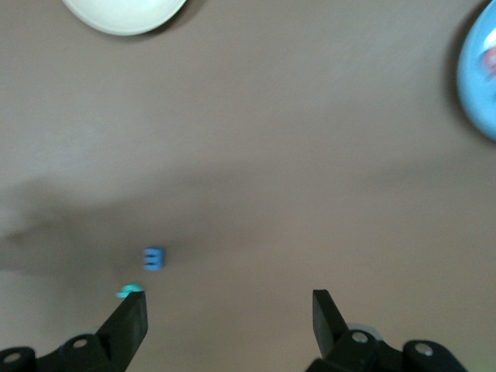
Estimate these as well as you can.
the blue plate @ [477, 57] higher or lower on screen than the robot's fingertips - higher
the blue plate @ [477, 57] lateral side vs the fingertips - right
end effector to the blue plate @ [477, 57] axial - 21.5 centimeters
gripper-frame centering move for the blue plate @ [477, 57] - right 28.8 centimeters and up 19.2 centimeters
